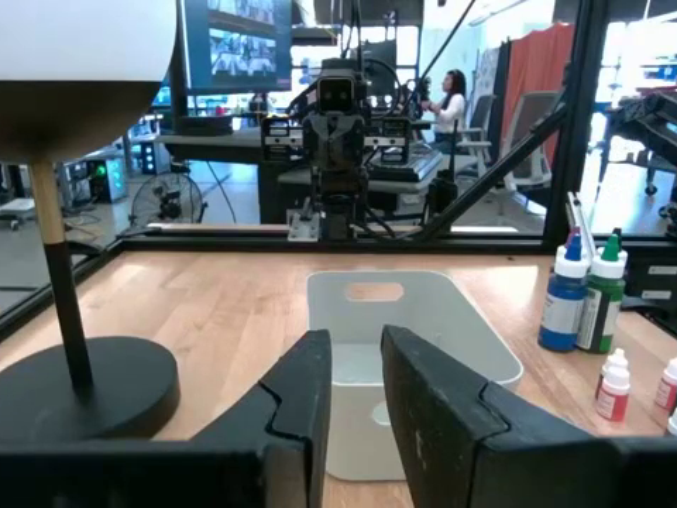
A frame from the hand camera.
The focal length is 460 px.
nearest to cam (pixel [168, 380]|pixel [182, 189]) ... Pixel [168, 380].
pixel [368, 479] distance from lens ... 29.5 cm.
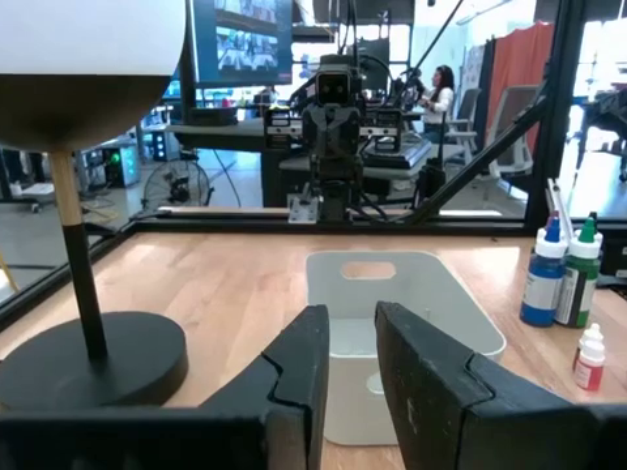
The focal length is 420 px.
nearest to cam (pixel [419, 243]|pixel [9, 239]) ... Pixel [419, 243].
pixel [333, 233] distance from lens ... 74.1 cm.
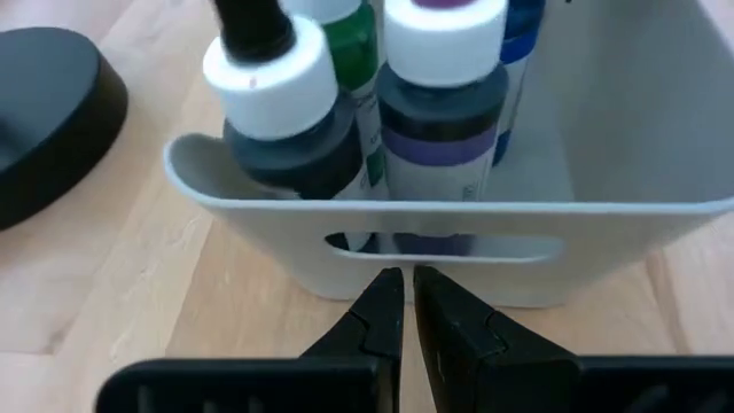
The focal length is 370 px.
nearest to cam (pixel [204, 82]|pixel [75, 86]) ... Pixel [75, 86].
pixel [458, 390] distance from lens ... 7.0 cm.
